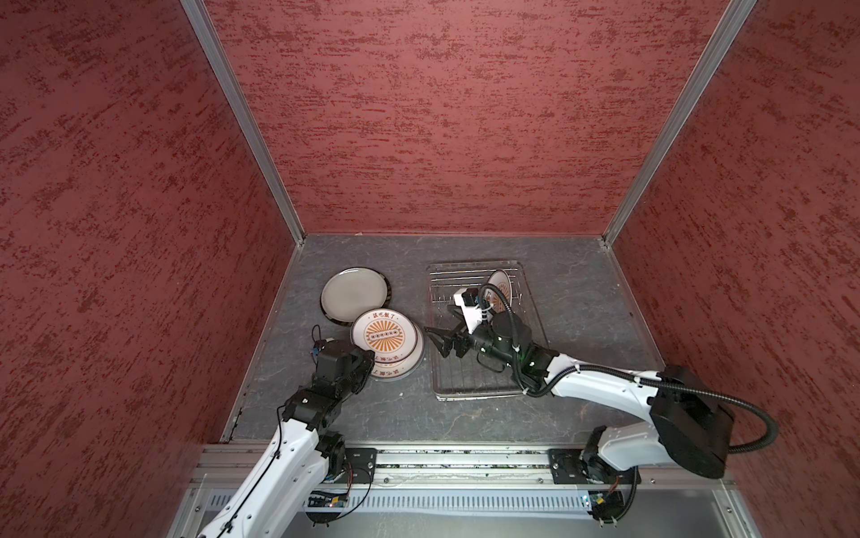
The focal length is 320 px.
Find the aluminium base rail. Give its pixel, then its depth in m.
(455, 474), 0.745 m
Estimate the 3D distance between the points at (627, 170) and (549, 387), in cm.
84.1
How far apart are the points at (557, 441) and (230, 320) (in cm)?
90.0
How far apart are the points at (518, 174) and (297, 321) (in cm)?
84.9
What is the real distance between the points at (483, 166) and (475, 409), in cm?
72.3
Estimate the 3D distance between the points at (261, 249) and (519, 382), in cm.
86.9
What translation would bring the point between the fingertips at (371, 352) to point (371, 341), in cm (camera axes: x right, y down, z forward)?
-0.7, -2.4, 2.2
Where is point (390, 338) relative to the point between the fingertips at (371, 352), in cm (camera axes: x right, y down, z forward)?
4.0, -2.6, 4.9
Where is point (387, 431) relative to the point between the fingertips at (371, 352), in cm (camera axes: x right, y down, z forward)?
4.7, 18.6, -3.8
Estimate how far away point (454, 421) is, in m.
0.819
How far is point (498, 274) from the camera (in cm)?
96.1
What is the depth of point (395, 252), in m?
1.204
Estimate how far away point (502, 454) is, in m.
0.782
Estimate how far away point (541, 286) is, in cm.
110.4
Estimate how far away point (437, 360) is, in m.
0.904
